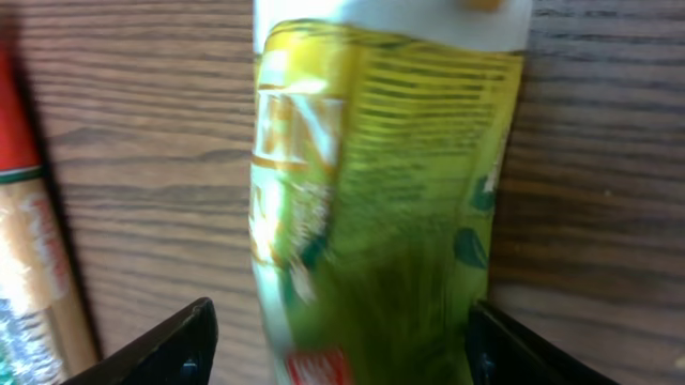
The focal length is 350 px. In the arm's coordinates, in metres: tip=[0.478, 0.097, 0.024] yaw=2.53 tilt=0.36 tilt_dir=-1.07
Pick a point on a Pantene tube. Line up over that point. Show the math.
Pantene tube: at (389, 74)
Going straight down, the gripper lands at: (338, 318)
Gap right in the image ≈ 0.011 m
Gap up in the image ≈ 0.064 m
Image right, in the arm's axes = (cos(yaw), sin(yaw)) = (cos(2.53), sin(2.53)) = (-0.819, 0.574)
Image up, in the arm's axes = (-sin(yaw), cos(yaw)) = (-0.574, -0.819)
Move = gap right · image right + gap up · image up = 0.011 · (-0.819, 0.574) + 0.064 · (-0.574, -0.819) = (-0.046, -0.046) m
Target = tip + move = (0.478, 0.097) + (-0.046, -0.046) = (0.432, 0.051) m
Length of the move = √((-0.046)² + (-0.046)²) = 0.065 m
Lined up before the move (within 0.02 m)? 0.065 ≥ 0.02, so no
